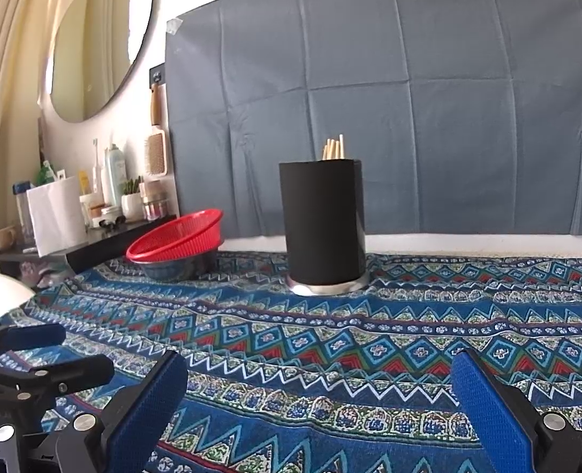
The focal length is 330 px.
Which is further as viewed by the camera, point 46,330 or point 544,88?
point 544,88

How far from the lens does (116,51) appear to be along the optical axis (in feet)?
2.59

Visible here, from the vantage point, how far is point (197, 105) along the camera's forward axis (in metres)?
0.75

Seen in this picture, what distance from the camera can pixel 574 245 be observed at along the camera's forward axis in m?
0.49

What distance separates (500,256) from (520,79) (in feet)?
1.19

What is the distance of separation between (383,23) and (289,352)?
633 millimetres

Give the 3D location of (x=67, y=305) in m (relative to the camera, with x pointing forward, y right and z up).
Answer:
(0.442, -0.369, -0.103)

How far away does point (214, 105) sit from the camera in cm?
72.9

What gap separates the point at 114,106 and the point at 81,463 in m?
1.04

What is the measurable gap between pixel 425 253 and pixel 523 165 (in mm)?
277

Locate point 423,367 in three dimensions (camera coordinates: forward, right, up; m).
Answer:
(0.232, 0.105, -0.104)

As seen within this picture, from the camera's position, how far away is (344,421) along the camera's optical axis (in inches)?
7.39

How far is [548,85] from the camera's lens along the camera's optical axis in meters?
0.45

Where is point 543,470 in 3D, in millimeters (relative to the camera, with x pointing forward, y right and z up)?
(39, 51, -47)

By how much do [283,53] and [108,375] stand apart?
0.68 meters

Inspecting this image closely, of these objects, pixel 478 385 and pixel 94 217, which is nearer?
pixel 478 385

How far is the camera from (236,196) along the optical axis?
76.1 cm

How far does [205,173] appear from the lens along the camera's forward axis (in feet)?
2.56

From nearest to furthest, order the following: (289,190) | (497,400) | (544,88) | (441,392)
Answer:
(497,400), (441,392), (289,190), (544,88)

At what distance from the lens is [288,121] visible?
0.67 meters

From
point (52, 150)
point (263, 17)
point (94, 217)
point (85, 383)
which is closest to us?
point (85, 383)

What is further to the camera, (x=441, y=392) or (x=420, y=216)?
(x=420, y=216)

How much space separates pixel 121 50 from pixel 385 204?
0.88 metres
